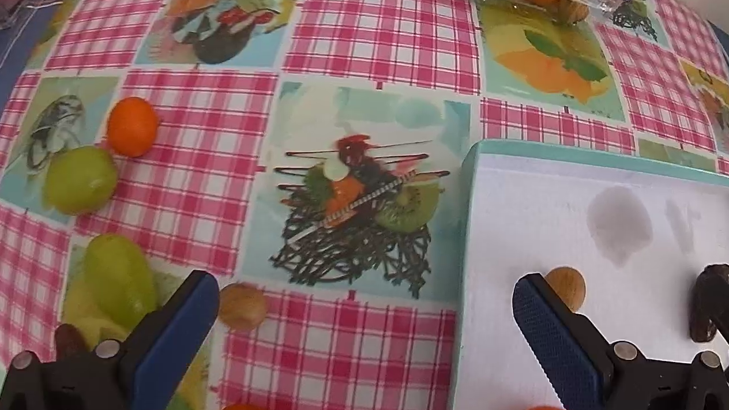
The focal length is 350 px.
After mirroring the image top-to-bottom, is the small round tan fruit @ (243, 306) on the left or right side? Left
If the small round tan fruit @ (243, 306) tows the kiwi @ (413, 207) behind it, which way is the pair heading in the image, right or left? Left
